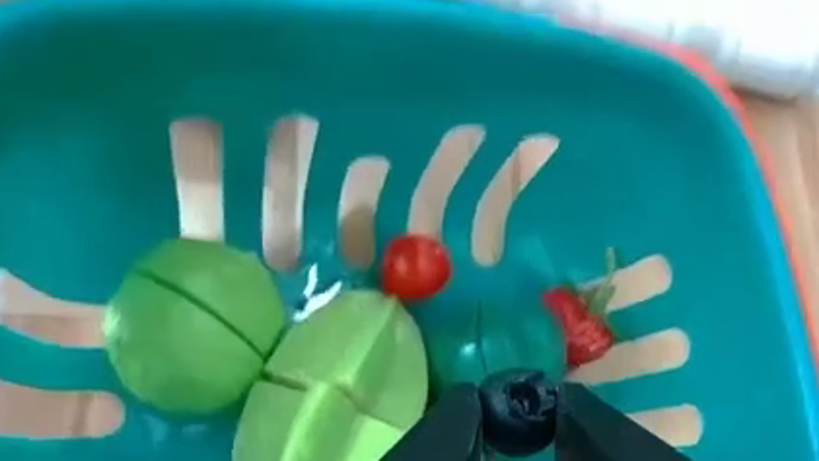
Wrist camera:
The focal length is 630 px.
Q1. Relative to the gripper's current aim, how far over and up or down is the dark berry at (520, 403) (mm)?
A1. left by 2 millimetres; up by 6 millimetres

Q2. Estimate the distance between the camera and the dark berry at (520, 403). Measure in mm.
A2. approximately 102 millimetres

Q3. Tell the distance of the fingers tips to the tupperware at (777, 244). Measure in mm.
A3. approximately 123 millimetres

